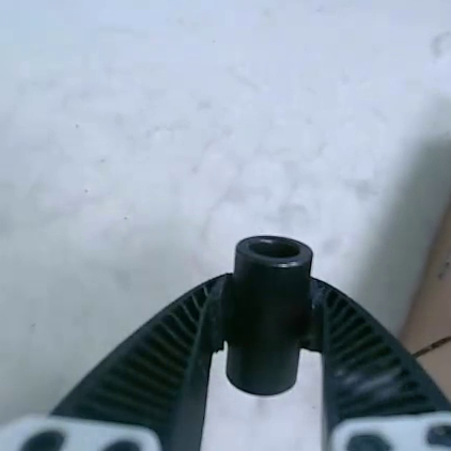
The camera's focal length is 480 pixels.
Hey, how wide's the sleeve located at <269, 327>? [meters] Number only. 0.020
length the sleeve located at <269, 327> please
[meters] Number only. 0.042
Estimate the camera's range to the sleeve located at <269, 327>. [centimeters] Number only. 12.1
